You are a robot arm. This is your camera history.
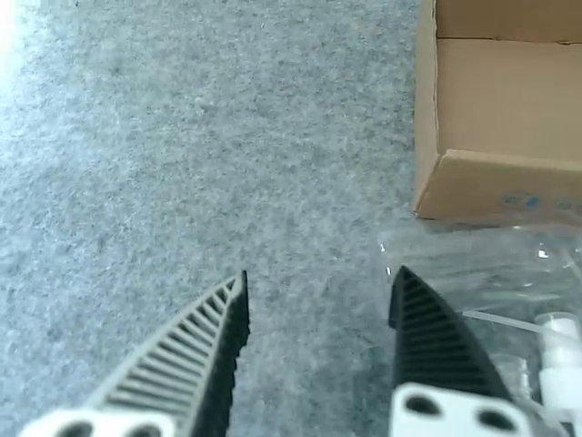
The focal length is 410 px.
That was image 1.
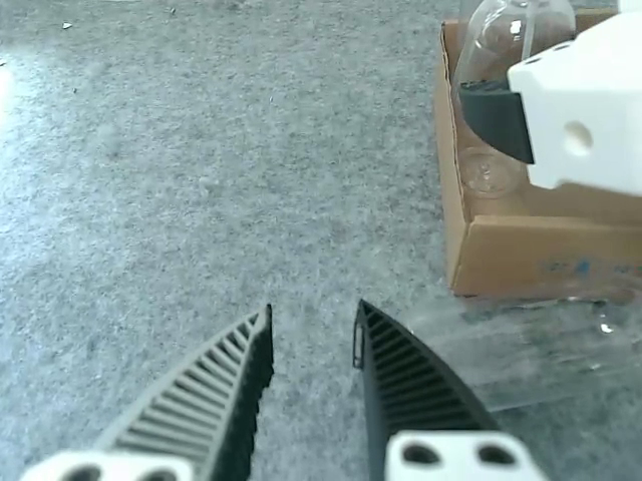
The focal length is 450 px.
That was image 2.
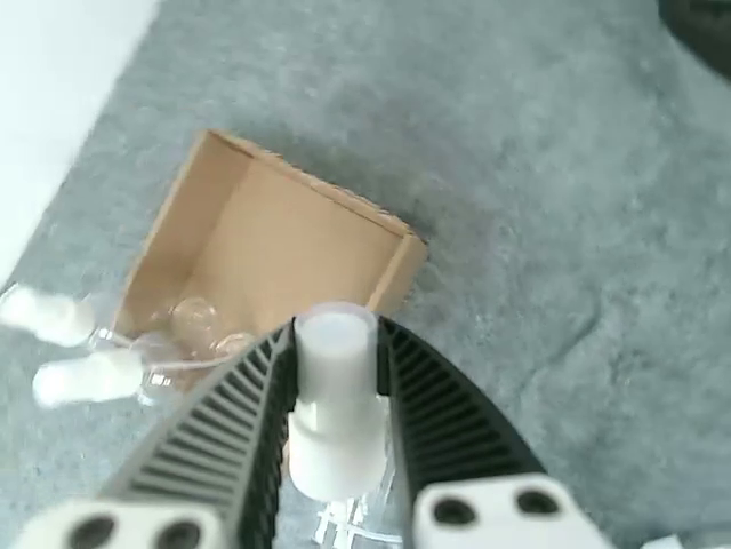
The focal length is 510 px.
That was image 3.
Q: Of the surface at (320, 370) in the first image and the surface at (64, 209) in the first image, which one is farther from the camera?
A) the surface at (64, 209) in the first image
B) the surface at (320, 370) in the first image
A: A
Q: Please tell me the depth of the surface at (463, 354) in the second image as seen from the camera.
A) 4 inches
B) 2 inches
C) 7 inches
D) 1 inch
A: C
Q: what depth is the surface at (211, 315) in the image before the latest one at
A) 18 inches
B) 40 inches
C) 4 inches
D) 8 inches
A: D
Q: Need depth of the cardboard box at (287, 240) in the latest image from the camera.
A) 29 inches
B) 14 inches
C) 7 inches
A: B
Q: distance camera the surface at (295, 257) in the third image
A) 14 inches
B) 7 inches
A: A
